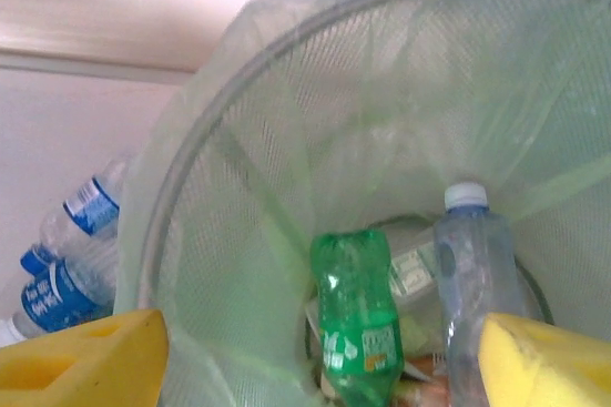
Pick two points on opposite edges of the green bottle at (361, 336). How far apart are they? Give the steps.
Real span: about 5.9 cm
Edge pixels: (320, 341), (400, 333)
Span in the image = sqrt((400 - 320)^2 + (341 - 333)^2) = 80 px
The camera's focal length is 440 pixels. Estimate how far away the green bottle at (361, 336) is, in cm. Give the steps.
Depth = focal length * real span / span in the image = 440 * 5.9 / 80 = 32.5 cm
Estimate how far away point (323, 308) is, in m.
0.326
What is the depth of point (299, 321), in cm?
34.8
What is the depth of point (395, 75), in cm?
23.6
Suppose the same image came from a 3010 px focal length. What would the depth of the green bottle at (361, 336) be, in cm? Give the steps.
Depth = focal length * real span / span in the image = 3010 * 5.9 / 80 = 222.0 cm
